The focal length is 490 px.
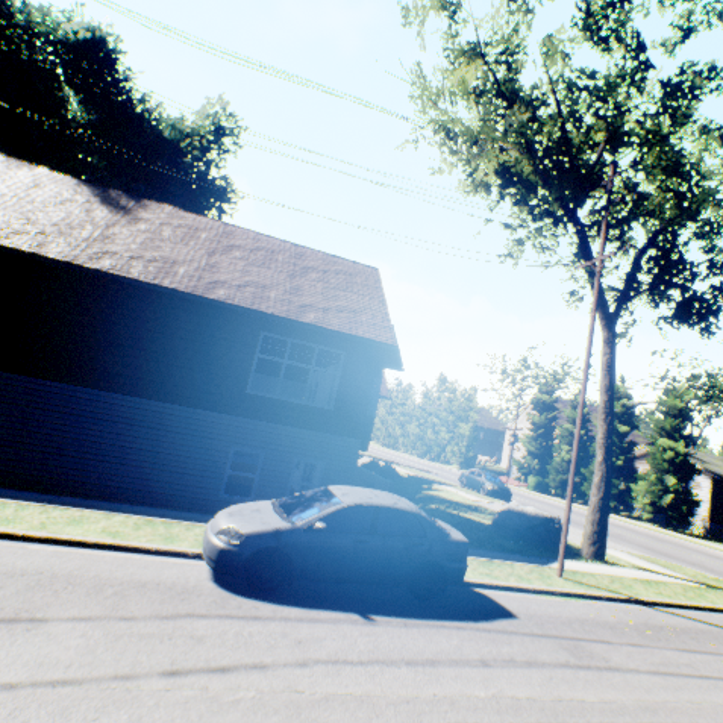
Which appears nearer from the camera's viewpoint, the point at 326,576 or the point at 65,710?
the point at 65,710

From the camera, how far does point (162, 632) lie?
6200 millimetres

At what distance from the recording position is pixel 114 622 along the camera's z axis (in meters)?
6.28

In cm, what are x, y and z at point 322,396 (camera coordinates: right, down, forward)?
(-195, 181, 2569)

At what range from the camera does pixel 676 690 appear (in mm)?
6879

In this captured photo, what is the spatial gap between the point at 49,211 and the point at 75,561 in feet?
44.3

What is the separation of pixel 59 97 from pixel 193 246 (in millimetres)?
25135

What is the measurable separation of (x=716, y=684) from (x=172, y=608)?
8406mm

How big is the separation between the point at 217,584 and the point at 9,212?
47.3 feet

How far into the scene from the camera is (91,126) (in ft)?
115

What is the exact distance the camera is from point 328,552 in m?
8.49

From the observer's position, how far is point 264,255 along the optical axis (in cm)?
1993

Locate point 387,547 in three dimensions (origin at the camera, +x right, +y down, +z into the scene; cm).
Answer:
(50, 337, 884)

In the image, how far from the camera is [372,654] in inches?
256

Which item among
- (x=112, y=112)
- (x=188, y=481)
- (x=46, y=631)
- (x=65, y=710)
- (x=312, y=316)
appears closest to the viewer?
(x=65, y=710)

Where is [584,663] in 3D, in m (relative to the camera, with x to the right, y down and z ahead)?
(3.48, 4.68, 7.33)

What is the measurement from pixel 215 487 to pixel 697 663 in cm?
1289

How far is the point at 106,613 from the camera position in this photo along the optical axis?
6.50 m

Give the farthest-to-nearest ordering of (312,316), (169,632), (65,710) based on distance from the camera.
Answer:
(312,316), (169,632), (65,710)

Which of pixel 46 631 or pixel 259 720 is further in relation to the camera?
pixel 46 631

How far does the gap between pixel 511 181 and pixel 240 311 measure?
12.7 meters

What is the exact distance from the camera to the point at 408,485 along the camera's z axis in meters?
31.4

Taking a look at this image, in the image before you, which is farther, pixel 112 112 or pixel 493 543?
pixel 112 112
